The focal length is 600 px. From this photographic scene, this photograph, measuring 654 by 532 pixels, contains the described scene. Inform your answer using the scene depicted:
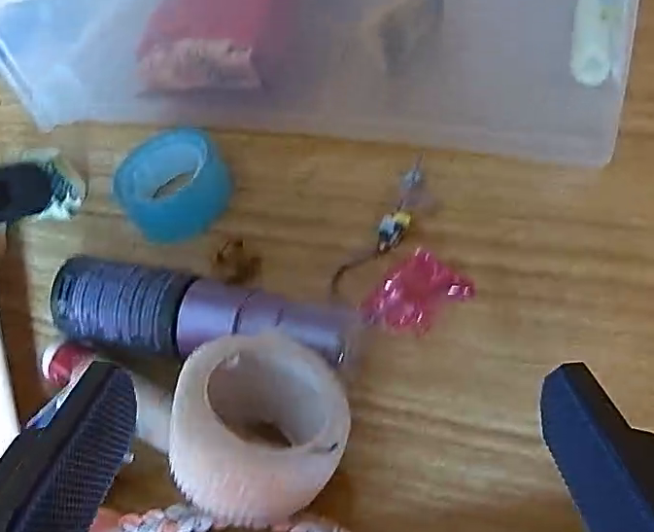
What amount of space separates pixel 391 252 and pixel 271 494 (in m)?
0.083

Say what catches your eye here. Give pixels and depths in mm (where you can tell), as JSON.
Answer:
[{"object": "purple cylinder", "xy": [192, 311], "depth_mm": 150}, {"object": "pink charm", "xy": [416, 292], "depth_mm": 162}, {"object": "translucent tape roll", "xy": [260, 428]}]

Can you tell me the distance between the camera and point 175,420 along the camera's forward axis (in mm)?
118

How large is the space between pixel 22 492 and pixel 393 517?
86mm

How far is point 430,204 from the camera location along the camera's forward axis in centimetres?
18.1

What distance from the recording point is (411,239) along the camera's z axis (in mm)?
175

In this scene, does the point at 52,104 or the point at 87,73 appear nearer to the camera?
the point at 87,73

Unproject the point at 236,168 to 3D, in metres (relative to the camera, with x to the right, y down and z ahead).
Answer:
(-0.032, -0.035, 0.212)

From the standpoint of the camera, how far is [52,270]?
20.5cm

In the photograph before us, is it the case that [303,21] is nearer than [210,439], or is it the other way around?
[210,439]

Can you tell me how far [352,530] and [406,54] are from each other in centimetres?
12.6

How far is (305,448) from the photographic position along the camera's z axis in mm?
118

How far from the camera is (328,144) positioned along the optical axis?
8.15 inches

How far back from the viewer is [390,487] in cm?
13.5

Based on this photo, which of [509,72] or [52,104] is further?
[52,104]

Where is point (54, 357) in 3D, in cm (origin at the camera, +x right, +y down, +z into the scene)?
(-8.0, 2.8, 16.2)

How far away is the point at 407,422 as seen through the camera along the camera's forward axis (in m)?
0.143

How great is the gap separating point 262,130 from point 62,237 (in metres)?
0.088
